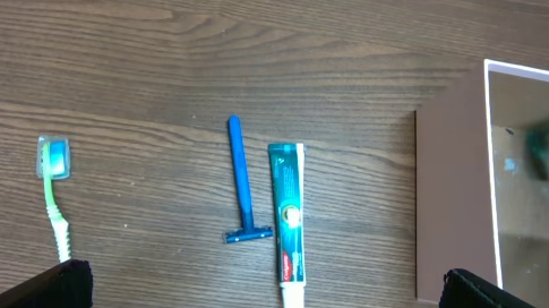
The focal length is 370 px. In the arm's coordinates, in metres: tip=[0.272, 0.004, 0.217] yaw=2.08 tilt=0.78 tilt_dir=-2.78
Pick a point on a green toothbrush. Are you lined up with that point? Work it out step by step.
Green toothbrush: pixel (52, 209)
Spot straight below the gripper: (223, 272)
Gap right in the picture ≈ -0.141 m
Gap up in the picture ≈ 0.047 m
Picture right, in the arm's axes = (cos(yaw), sin(yaw)) = (cos(2.08), sin(2.08)) = (-0.487, 0.873)
Picture up, in the arm's axes = (-sin(yaw), cos(yaw)) = (-0.873, -0.487)
Move = gap right × picture right + gap up × picture up = -0.141 × (-0.487, 0.873) + 0.047 × (-0.873, -0.487) = (0.028, -0.146) m
Target = tip + move = (0.272, 0.004) + (0.028, -0.146) = (0.300, -0.142) m
Distance to move = √(0.028² + (-0.146)²) = 0.149 m
Lined up (within 0.02 m)? 0.149 ≥ 0.02, so no
